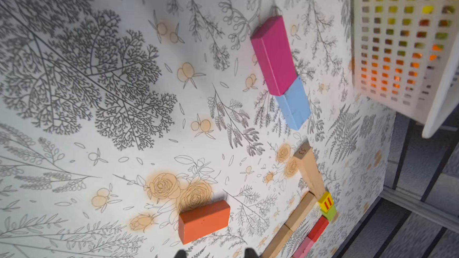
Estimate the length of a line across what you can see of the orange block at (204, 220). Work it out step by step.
True size ≈ 3.4 cm
Opposite edges: (198, 205), (209, 234)
Apparent size = √((209 - 198)² + (234 - 205)²) = 31 px
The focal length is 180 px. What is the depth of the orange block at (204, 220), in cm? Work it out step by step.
Distance = focal length × true size / apparent size = 180 × 3.4 / 31 = 19.7 cm
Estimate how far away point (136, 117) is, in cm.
13.5
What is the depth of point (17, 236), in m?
0.123
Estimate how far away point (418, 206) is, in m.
0.677
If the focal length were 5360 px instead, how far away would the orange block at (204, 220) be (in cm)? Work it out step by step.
Distance = focal length × true size / apparent size = 5360 × 3.4 / 31 = 587.9 cm
